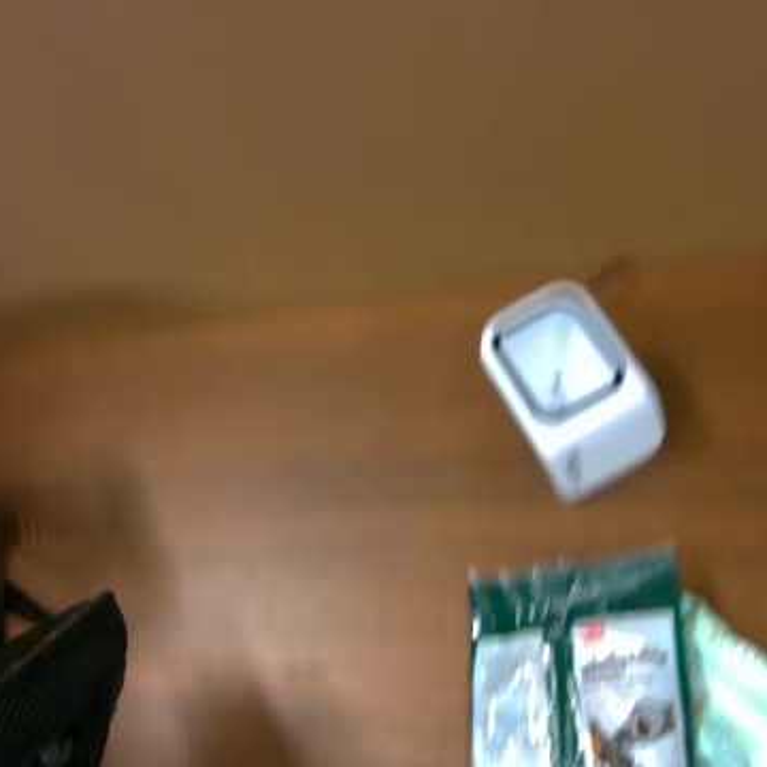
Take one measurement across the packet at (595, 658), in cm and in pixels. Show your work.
Real span ≈ 13.1 cm
Opposite edges: (474, 658), (682, 658)
Span in pixels = 682 - 474 = 208 px
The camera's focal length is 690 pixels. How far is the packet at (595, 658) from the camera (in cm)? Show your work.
Depth = focal length * real span / span in pixels = 690 * 13.1 / 208 = 43.5 cm
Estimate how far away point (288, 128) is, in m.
0.556
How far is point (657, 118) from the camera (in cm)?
50.7
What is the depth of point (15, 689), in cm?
7.2
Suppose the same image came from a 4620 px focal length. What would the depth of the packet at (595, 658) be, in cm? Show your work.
Depth = focal length * real span / span in pixels = 4620 * 13.1 / 208 = 291.0 cm
